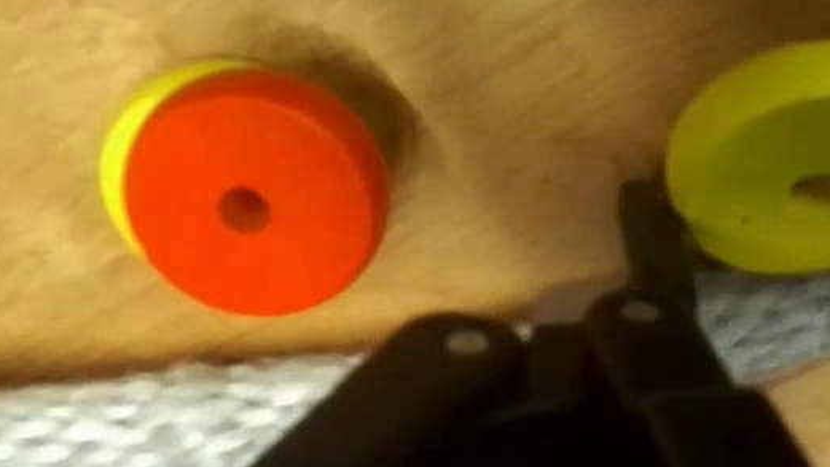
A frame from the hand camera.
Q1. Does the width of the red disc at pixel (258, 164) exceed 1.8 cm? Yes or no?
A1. Yes

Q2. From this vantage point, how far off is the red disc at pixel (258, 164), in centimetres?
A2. 15.9 cm

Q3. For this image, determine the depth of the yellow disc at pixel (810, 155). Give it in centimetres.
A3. 15.1 cm

